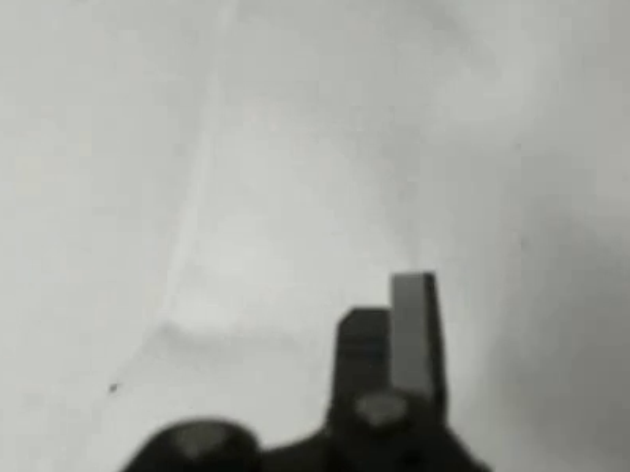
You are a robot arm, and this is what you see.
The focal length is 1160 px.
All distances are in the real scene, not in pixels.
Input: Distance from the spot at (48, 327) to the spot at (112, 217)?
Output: Around 2.7 centimetres, point to point.
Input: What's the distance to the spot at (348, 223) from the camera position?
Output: Maybe 22.2 centimetres.
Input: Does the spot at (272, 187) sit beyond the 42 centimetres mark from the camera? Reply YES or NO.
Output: NO
